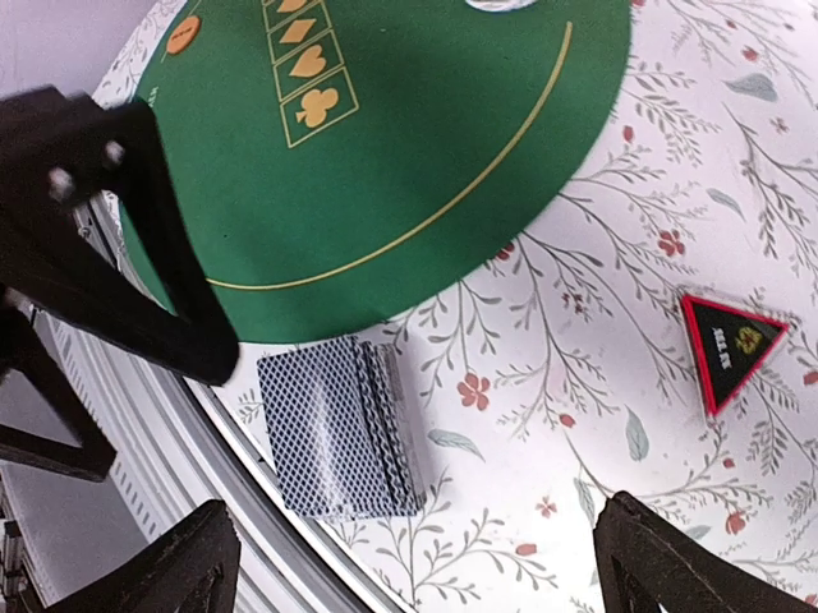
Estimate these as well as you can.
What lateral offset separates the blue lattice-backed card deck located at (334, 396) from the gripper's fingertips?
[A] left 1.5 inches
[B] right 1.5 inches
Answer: [A] left 1.5 inches
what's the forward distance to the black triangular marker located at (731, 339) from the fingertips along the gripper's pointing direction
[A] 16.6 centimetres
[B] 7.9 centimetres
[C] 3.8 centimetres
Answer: [B] 7.9 centimetres
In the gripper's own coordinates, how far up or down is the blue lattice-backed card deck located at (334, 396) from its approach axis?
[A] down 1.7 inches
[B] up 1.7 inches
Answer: [A] down 1.7 inches
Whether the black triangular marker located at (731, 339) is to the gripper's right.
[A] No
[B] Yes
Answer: [B] Yes
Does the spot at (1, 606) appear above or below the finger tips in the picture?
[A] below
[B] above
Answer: [A] below
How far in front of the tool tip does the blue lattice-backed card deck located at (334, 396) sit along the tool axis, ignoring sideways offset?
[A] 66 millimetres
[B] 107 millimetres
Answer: [B] 107 millimetres
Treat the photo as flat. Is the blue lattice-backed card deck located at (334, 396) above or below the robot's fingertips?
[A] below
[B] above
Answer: [B] above
